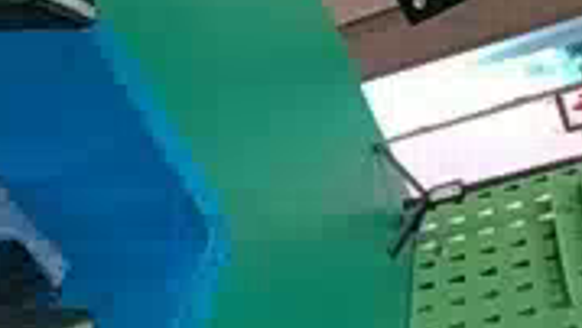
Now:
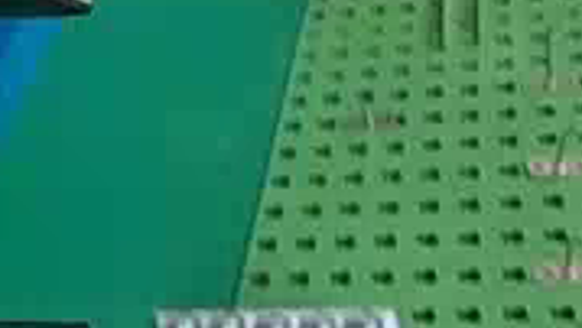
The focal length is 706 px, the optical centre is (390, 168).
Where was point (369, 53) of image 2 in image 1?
[489, 323]
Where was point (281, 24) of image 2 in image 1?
[390, 305]
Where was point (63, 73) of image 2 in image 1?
out of view
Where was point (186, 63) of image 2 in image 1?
out of view
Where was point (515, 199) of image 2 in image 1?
out of view
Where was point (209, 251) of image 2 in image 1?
out of view
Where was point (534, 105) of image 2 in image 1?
out of view
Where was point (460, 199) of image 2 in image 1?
out of view
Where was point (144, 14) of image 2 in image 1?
out of view
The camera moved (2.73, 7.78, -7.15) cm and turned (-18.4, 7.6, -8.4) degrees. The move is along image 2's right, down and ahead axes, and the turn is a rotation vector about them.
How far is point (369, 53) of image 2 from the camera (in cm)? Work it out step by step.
Match in image 1: (489, 323)
Lens distortion: small
Without the rotation = (489, 323) rotated by (18.4, -7.6, 8.4) degrees = (387, 99)
Parallax in y = 99 − 53 = 46 px
Pixels from centre = 99 − 168 = -69 px
Depth = (focal length × move down − pixels from centre × move ahead) / parallax = (706 × 7.78 − (-69) × (-7.15)) / 46 = (5492.68 − 493.35) / 46 = 4999.33 / 46 = 108.7 cm
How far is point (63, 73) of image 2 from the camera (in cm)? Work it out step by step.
Match in image 1: out of view, so can't triangulate
Estimated depth ≈ 53.1 cm
